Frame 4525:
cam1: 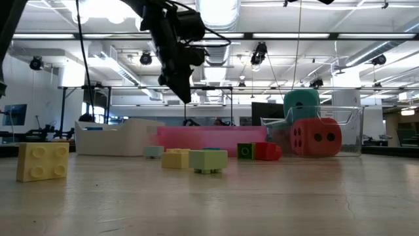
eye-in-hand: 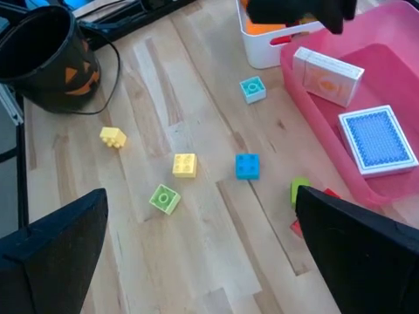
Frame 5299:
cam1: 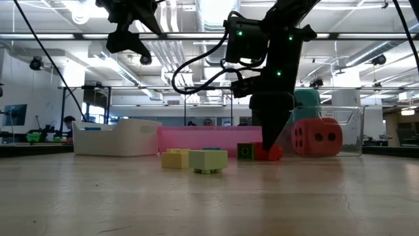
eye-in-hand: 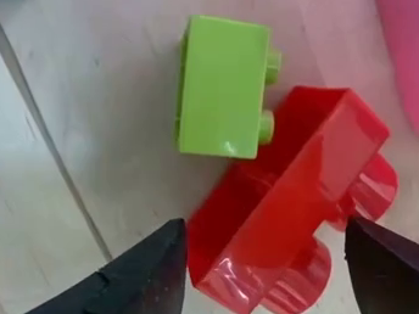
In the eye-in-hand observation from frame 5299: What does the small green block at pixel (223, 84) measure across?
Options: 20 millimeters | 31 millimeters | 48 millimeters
20 millimeters
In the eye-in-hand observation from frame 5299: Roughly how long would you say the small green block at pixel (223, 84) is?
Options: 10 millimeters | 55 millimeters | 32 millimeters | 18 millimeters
32 millimeters
